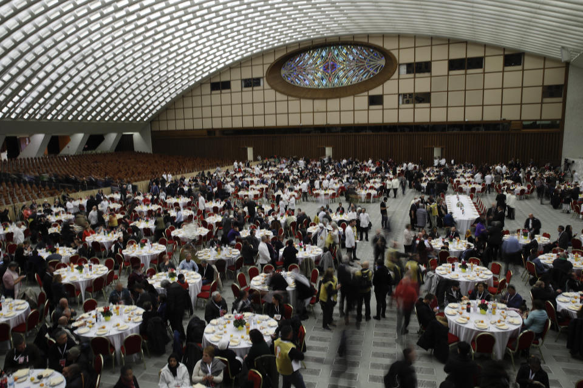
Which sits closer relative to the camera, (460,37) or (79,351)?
(79,351)

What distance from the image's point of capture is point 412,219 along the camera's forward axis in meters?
14.8

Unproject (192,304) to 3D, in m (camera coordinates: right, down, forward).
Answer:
(-2.24, 2.51, 9.09)

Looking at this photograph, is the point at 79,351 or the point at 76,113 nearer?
the point at 79,351

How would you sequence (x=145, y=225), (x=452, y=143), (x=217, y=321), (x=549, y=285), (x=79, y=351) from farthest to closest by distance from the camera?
(x=452, y=143)
(x=145, y=225)
(x=549, y=285)
(x=217, y=321)
(x=79, y=351)

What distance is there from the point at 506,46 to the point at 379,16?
33.5 feet

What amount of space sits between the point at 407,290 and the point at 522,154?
3051 centimetres

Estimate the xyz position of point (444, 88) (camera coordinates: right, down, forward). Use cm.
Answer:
(1249, -858, 3266)

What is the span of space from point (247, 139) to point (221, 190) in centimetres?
2129

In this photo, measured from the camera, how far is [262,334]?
20.5ft

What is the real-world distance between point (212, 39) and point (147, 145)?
1889 centimetres

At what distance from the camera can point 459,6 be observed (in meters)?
22.4

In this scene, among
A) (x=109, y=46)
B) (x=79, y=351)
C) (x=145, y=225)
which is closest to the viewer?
(x=79, y=351)

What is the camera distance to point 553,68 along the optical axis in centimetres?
2945

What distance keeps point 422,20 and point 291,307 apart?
87.0ft

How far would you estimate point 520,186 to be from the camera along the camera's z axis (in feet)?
69.4

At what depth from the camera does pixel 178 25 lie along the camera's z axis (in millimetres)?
27281

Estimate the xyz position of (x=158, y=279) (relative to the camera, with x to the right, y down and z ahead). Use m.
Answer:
(-3.04, 1.95, 9.14)

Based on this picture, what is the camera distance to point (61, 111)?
34250 mm

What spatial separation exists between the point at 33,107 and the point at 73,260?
88.6ft

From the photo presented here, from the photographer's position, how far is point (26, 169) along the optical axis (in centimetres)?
2922

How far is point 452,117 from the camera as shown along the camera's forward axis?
32.9 m

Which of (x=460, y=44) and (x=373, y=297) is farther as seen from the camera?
(x=460, y=44)
